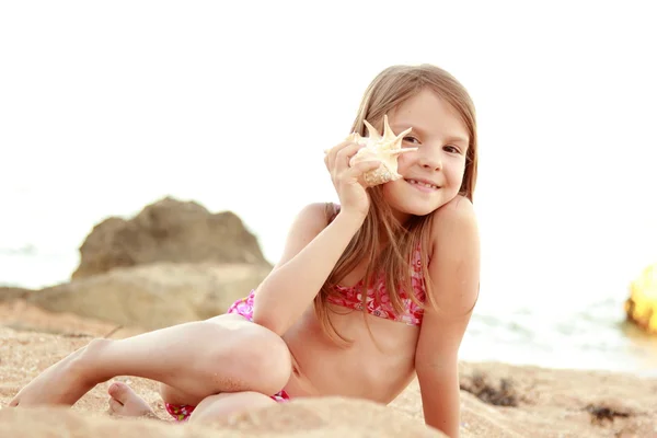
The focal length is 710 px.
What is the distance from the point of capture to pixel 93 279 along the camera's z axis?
312 inches

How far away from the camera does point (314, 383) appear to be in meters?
2.62

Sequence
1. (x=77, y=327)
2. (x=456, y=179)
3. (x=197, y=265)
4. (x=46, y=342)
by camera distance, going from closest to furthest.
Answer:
(x=456, y=179)
(x=46, y=342)
(x=77, y=327)
(x=197, y=265)

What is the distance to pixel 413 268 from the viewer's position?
2648 millimetres

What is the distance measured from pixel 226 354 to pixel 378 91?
45.9 inches

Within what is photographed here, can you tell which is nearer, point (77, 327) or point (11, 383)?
point (11, 383)

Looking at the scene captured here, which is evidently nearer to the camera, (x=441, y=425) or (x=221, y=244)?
(x=441, y=425)

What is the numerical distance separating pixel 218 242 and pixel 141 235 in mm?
1024

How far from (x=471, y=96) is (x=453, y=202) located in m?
0.41

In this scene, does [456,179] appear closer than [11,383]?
Yes

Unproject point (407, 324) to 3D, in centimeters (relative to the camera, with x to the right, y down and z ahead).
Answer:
(30, 40, 272)

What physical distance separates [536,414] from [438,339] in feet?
6.48

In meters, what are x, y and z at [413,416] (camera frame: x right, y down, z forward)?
(0.42, 0.98, 3.53)

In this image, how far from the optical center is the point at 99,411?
2984 millimetres

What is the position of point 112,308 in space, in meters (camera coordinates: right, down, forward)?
(-2.32, 0.96, 7.62)

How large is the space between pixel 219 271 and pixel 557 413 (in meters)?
5.12

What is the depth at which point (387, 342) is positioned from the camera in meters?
2.68

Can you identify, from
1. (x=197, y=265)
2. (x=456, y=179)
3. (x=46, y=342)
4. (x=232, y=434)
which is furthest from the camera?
(x=197, y=265)

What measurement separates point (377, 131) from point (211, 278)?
19.5ft

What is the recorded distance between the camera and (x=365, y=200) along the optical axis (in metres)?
2.44

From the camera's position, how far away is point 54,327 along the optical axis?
21.8ft

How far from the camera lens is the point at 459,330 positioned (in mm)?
2678

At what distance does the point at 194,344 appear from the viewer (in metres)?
2.29
